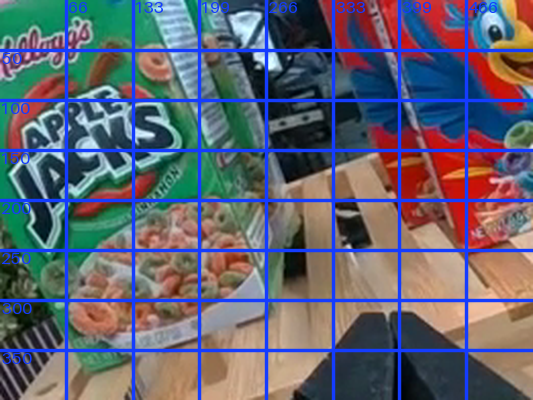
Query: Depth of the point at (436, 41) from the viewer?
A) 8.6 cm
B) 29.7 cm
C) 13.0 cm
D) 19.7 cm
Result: D) 19.7 cm
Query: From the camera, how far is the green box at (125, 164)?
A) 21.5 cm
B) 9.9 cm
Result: A) 21.5 cm
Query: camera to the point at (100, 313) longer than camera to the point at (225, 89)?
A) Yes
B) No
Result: B) No
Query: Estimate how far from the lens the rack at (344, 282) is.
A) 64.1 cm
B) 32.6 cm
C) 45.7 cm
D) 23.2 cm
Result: D) 23.2 cm
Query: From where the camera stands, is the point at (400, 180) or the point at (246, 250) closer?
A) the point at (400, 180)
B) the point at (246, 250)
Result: B) the point at (246, 250)
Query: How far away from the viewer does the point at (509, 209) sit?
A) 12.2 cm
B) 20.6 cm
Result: B) 20.6 cm
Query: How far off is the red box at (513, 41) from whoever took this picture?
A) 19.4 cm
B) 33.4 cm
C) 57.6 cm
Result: A) 19.4 cm
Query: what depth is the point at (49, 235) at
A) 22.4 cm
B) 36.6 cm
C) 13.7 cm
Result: A) 22.4 cm
